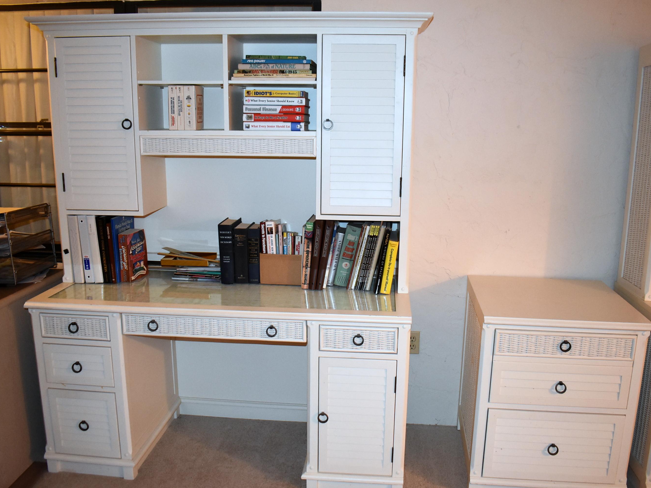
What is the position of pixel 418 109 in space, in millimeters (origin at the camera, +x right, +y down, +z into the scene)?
(414, -597, 2214)

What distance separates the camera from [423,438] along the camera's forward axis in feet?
7.95

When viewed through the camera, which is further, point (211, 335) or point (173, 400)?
point (173, 400)

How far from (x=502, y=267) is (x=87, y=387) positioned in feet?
6.15

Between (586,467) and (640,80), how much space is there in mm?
1585

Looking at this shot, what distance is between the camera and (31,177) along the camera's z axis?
2470 mm

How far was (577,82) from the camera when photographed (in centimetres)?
212

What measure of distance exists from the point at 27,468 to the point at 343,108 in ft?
6.60

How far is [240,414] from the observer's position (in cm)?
261

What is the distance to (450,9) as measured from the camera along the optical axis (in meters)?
2.12

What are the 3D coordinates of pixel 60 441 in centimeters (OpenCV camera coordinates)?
(-112, 83, 215)

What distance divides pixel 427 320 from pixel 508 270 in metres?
0.45

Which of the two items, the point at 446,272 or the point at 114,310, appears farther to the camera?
the point at 446,272

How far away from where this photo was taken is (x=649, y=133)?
1976 millimetres

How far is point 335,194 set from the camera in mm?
2027

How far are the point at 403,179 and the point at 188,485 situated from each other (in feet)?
5.09

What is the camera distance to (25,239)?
87.7 inches

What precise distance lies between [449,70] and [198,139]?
1108mm

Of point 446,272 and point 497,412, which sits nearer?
point 497,412

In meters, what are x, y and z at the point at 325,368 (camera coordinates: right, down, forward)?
(0.00, 0.48, 1.94)

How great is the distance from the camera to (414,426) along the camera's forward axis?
8.27ft
